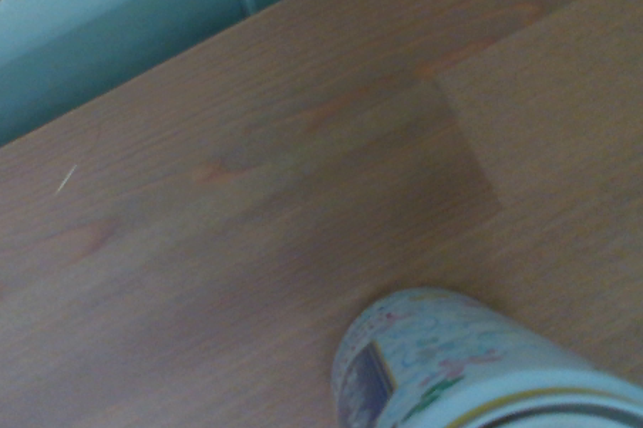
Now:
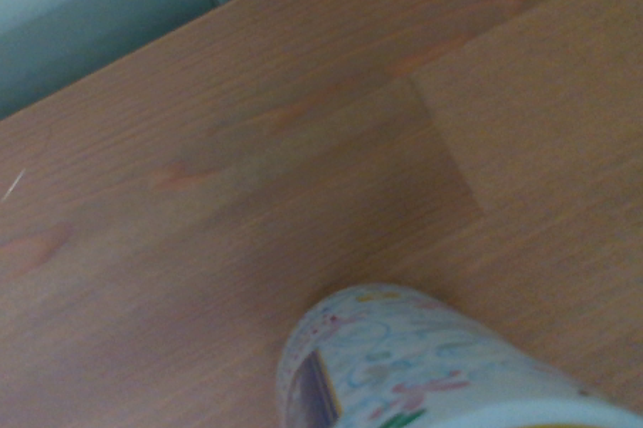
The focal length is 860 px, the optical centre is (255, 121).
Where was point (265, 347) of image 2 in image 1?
[299, 332]
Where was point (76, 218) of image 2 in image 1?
[122, 210]
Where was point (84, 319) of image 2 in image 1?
[130, 304]
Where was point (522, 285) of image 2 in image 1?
[541, 274]
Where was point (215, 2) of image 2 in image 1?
[245, 9]
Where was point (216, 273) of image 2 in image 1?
[254, 262]
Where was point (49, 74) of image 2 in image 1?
[89, 78]
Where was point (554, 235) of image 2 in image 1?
[570, 227]
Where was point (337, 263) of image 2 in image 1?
[367, 254]
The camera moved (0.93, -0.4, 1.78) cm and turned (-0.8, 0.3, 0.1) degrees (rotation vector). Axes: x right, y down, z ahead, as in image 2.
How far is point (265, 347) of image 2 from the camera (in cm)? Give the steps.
Match in image 1: (299, 332)
Lens distortion: small
With the camera's turn undone = (299, 332) rotated by (0.8, -0.3, -0.1) degrees = (295, 319)
Parallax in x = 295 - 265 = 30 px
Pixels from centre = 295 - 255 = 40 px
Depth = (focal length * move right - pixels from centre * move ahead) / parallax = (860 * 0.93 - 40 * 1.78) / 30 = (799.8 - 71.2) / 30 = 728.6 / 30 = 24.3 cm
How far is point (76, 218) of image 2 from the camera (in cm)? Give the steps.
Match in image 1: (122, 210)
Lens distortion: small
With the camera's turn undone = (122, 210) rotated by (0.8, -0.3, -0.1) degrees = (118, 198)
Parallax in x = 118 - 76 = 42 px
Pixels from centre = 118 - 255 = -137 px
Depth = (focal length * move right - pixels from centre * move ahead) / parallax = (860 * 0.93 - (-137) * 1.78) / 42 = (799.8 - (-243.86)) / 42 = 1043.66 / 42 = 24.8 cm
